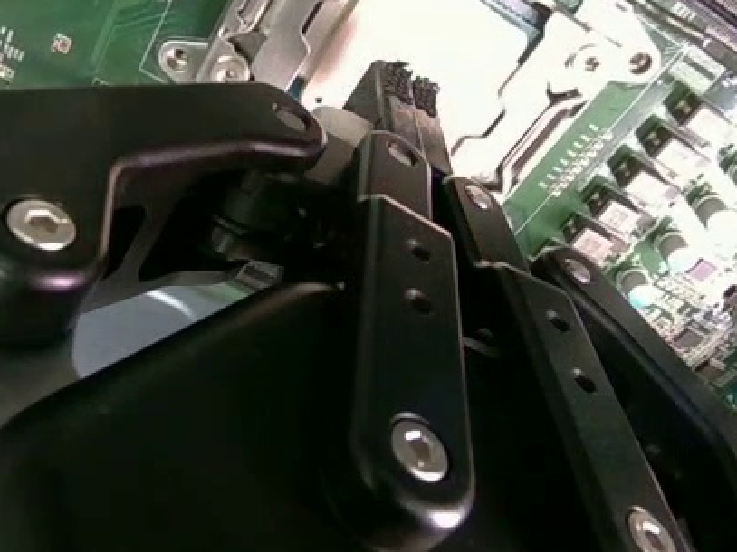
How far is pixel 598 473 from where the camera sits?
0.261 ft

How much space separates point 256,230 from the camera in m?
0.115

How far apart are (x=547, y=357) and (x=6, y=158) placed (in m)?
0.069

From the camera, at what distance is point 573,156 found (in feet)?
0.617

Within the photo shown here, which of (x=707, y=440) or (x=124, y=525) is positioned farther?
(x=707, y=440)

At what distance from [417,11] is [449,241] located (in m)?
0.072

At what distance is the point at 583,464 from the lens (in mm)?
81

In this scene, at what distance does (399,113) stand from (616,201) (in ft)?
0.241

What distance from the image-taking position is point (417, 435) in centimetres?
7.1

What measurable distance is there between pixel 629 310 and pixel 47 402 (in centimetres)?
9.9

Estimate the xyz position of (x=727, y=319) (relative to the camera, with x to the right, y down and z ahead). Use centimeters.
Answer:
(10.9, 1.3, 22.3)

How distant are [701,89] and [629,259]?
0.173 ft

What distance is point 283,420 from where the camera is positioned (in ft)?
0.245

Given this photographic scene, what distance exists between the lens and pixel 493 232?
0.411 ft

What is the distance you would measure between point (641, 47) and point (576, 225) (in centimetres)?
5.0

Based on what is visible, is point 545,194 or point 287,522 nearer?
point 287,522

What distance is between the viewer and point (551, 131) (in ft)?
0.584

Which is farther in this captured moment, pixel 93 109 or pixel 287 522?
pixel 93 109

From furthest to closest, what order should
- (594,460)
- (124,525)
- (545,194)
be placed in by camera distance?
(545,194) > (594,460) > (124,525)

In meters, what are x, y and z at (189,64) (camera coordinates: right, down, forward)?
(-0.044, -0.051, 0.170)

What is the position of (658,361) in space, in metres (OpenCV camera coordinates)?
(0.046, 0.013, 0.116)

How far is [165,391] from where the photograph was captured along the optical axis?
0.070m

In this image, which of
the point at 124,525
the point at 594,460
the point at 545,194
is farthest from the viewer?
the point at 545,194
